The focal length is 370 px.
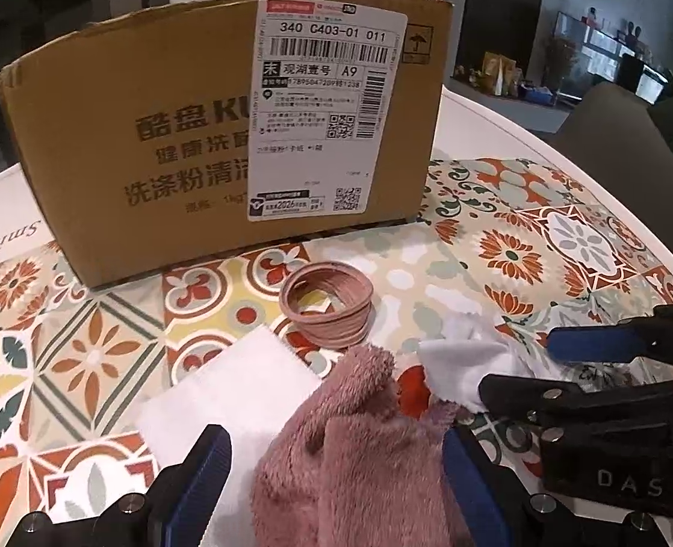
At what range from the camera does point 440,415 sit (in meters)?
0.134

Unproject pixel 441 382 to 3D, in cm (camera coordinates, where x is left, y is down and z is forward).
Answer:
(-4.3, 4.3, 14.1)

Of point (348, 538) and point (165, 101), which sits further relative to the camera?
point (165, 101)

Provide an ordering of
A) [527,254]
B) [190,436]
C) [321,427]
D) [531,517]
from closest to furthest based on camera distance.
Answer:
[531,517], [321,427], [190,436], [527,254]

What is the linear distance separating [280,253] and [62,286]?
15.5cm

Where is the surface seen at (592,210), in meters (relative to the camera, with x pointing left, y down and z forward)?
(-0.260, -0.076, 0.312)

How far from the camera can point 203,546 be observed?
0.105 m

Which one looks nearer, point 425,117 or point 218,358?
point 218,358

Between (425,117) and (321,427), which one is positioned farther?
(425,117)

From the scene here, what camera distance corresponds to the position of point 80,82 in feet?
0.398

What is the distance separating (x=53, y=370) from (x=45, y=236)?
15.9 cm

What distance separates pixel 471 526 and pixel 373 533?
3.1 cm

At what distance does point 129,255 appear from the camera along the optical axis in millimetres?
193

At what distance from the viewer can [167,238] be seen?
0.196 metres

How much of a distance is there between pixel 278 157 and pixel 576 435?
0.180 meters

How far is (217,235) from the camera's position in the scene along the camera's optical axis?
208mm

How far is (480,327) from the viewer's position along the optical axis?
0.179 metres

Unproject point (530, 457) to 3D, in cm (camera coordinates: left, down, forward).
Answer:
(-8.9, 8.0, 13.6)

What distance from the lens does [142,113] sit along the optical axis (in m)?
0.145

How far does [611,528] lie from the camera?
53 mm

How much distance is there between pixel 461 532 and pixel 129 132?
0.721 ft

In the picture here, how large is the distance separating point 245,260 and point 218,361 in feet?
0.253

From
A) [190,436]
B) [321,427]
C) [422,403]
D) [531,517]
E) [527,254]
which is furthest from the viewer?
[527,254]
